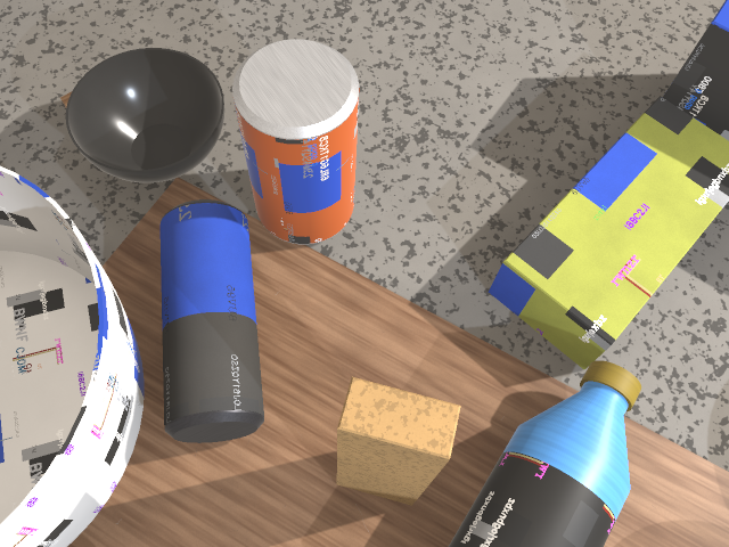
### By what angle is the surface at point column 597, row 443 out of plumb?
Around 63°.

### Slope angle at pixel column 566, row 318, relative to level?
Around 89°.

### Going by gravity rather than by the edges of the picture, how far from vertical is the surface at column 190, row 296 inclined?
Around 77°.

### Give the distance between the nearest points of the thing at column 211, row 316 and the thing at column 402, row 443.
Around 4.7 cm.

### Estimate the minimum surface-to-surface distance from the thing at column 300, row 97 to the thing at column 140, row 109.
Around 2.7 cm.

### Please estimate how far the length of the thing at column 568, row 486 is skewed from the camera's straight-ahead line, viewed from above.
Around 30°.

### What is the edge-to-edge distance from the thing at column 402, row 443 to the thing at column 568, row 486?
Around 2.5 cm.

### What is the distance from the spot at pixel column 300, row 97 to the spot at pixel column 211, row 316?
Around 12.5 cm.

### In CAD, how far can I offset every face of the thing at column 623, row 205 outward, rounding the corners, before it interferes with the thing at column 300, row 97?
Around 10.2 cm.

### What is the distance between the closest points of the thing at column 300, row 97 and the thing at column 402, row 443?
Around 13.3 cm.

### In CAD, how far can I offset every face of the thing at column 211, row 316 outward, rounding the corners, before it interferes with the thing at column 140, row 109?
Around 2.6 cm.

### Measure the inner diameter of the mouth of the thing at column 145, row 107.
Around 9.6 cm.

